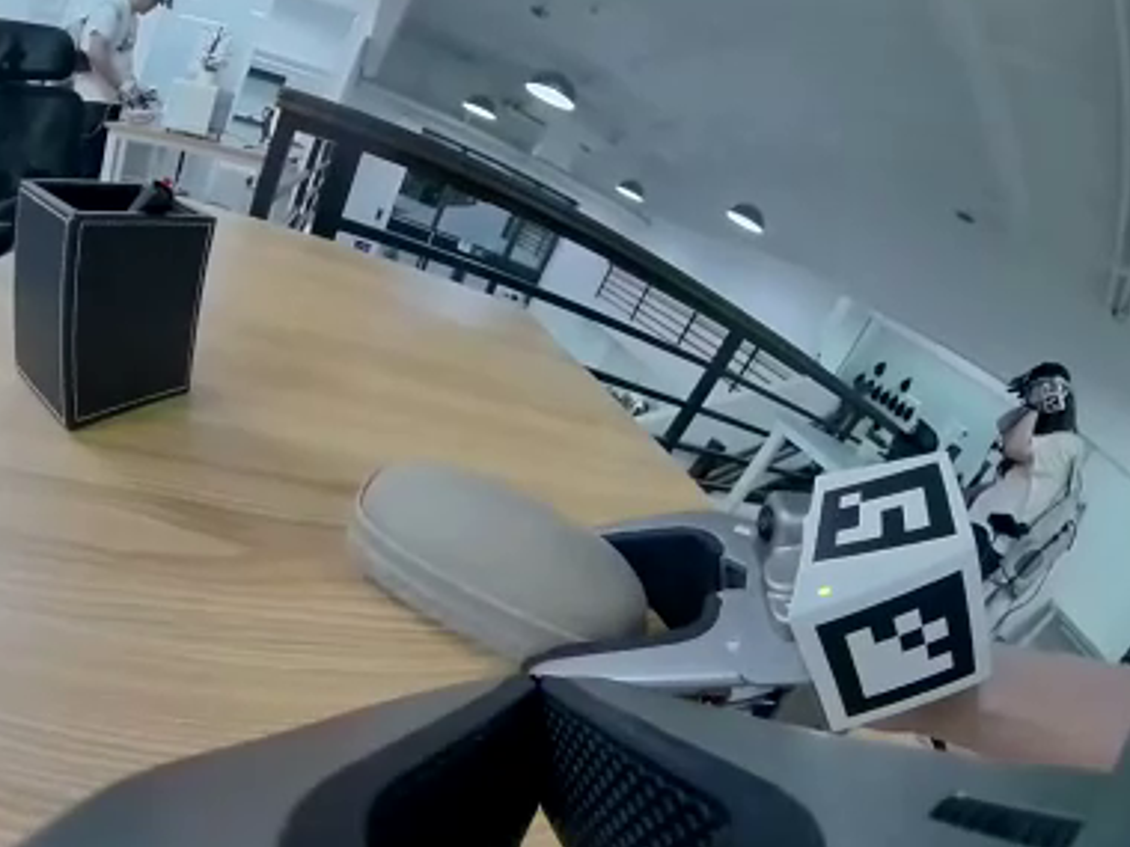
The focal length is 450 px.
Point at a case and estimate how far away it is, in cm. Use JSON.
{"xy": [492, 554], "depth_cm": 20.4}
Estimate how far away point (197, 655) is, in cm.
14.1
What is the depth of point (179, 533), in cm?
17.8
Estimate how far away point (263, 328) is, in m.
0.383
